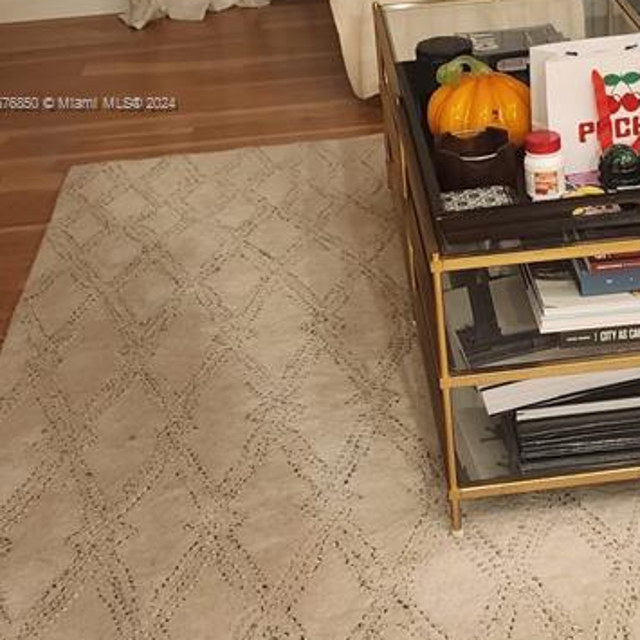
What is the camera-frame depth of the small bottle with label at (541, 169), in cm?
203.1
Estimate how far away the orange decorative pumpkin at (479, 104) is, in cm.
220.3
